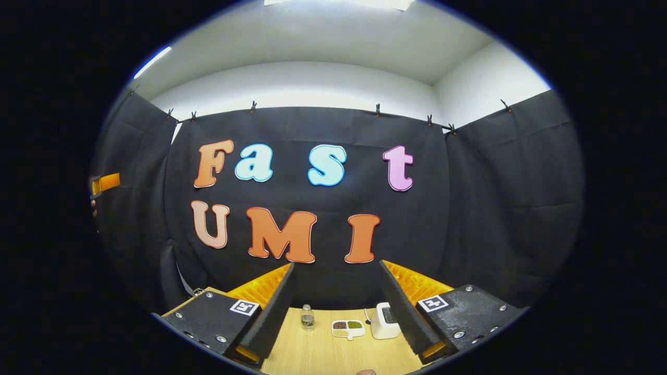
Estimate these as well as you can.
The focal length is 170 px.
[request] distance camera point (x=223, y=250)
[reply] 70 cm
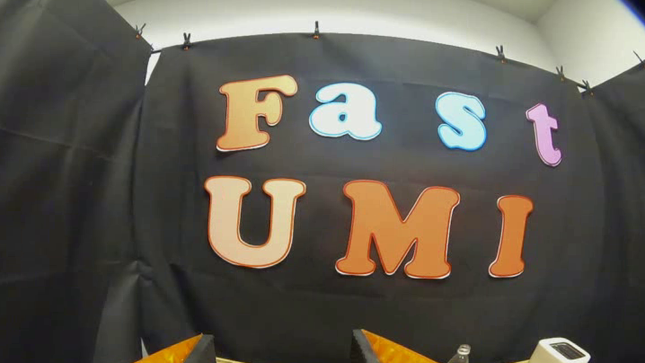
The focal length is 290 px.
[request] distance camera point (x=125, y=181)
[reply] 73 cm
